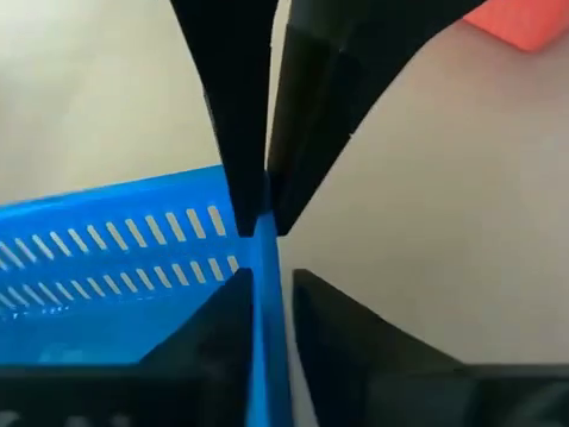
**Question:** How would you describe where the orange basket located at (526, 23) is, relative to the fingers, on all three gripper axes?
**Answer:** Right 0.135m, up 0.082m, forward 0.118m.

**Question:** Relative to the gripper, is the blue basket located at (58, 280) on the left? Return a boolean.
**Answer:** True

**Question:** Ignoring left-right and up-down, how far ahead of the fingers along the gripper's axis is the blue basket located at (58, 280)?
**Answer:** About 0.035m.

